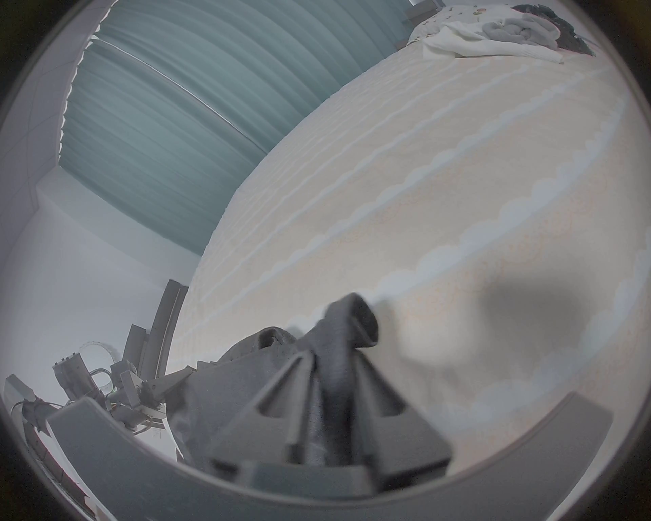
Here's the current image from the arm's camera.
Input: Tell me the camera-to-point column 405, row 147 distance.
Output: The camera is 15.3 centimeters from point column 405, row 147.
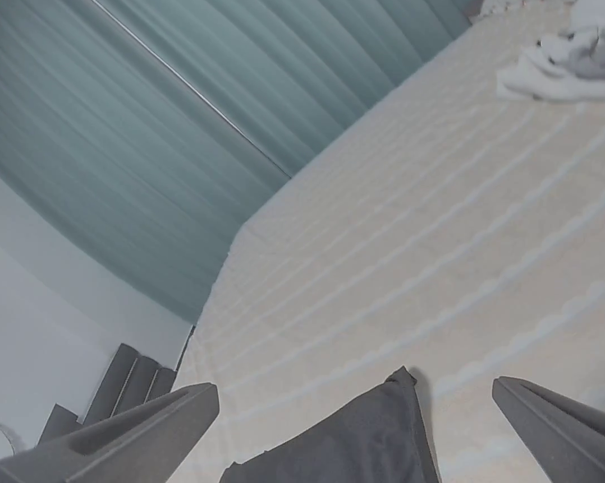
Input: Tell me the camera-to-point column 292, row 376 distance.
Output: The camera is 44.7 centimeters from point column 292, row 376.
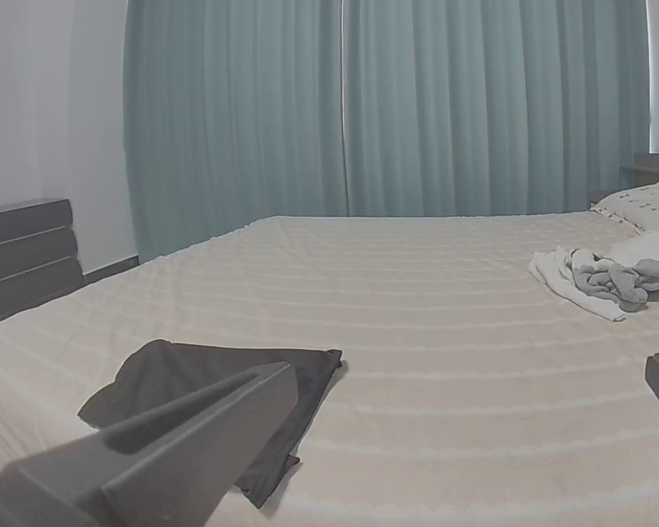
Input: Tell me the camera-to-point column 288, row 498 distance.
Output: The camera is 37.9 centimeters from point column 288, row 498.
